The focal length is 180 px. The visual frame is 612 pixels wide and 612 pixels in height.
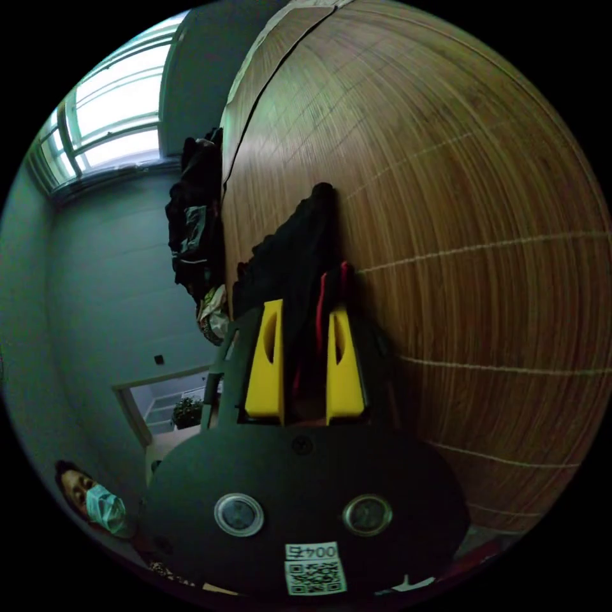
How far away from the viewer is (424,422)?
0.117 metres

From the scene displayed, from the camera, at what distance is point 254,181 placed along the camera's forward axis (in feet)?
1.075

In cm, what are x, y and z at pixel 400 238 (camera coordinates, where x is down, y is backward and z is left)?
(-5.6, -11.7, -7.0)

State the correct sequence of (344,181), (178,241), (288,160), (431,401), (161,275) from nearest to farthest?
1. (431,401)
2. (344,181)
3. (288,160)
4. (178,241)
5. (161,275)

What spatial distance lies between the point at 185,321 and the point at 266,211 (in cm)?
180.4

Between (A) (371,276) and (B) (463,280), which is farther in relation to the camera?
(A) (371,276)

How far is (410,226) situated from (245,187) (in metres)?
0.443

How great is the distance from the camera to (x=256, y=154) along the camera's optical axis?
0.298 metres

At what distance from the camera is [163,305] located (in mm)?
1503

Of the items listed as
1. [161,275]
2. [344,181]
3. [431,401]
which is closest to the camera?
[431,401]

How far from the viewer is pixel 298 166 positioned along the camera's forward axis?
7.73 inches

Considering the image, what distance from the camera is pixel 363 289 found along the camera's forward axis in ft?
0.517

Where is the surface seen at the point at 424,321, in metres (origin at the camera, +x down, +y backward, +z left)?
(0.007, -0.114, -0.086)

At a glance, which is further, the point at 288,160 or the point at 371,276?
the point at 288,160

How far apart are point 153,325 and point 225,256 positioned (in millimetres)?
1496

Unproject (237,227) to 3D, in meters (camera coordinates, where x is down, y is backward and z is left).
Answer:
(-0.261, -0.490, 0.215)

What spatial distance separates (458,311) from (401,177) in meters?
0.105

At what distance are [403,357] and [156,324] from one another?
83.60 inches

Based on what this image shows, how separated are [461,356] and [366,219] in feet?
0.432

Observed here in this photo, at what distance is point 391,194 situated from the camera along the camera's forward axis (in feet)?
0.368

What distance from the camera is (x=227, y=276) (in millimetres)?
740

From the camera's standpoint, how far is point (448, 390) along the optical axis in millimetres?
100

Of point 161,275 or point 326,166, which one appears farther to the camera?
point 161,275
